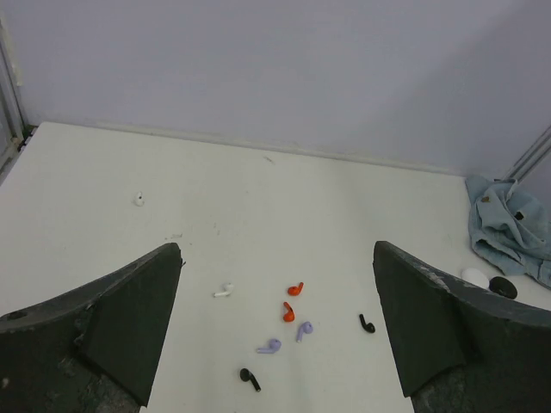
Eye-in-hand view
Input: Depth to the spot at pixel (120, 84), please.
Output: 62.0 centimetres.
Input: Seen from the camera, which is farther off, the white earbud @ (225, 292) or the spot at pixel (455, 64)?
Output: Farther: the spot at pixel (455, 64)
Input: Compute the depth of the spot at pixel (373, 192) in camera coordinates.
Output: Its depth is about 76.0 centimetres.
